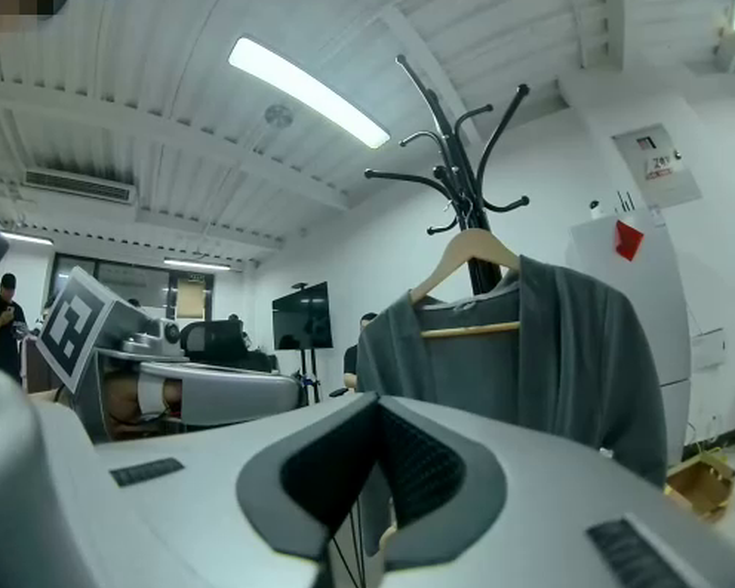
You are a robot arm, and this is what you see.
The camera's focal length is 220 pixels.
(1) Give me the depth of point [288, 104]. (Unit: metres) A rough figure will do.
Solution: About 1.37 metres from the camera.
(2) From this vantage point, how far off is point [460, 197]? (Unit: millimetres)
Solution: Around 377 millimetres.
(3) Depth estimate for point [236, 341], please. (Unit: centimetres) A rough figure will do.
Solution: Roughly 84 centimetres from the viewpoint.
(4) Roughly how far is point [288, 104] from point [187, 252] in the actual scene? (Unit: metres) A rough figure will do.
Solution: Around 3.82 metres.
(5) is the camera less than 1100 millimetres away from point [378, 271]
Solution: No.
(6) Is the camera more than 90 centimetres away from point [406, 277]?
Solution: Yes.
